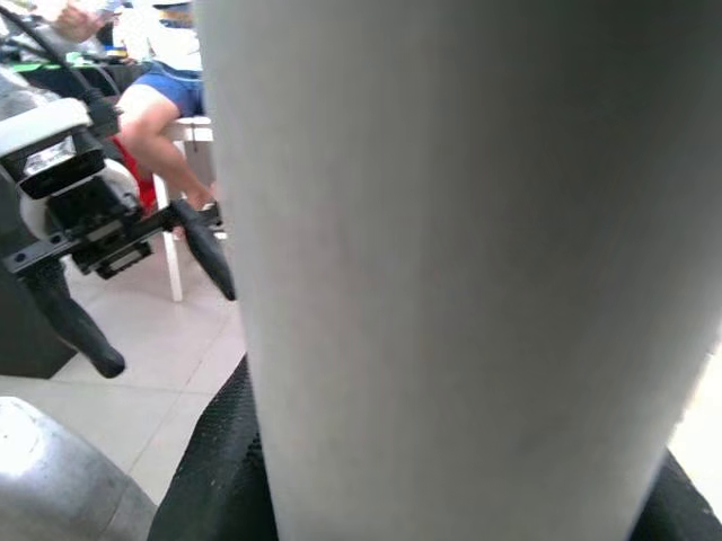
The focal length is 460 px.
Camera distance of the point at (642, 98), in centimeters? About 4.1 cm
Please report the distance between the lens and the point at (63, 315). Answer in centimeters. About 24.0 cm
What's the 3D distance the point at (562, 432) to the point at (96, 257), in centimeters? About 25.4 cm
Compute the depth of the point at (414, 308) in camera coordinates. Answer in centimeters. About 5.0 cm
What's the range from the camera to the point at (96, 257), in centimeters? About 24.5 cm
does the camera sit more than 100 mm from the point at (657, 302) No
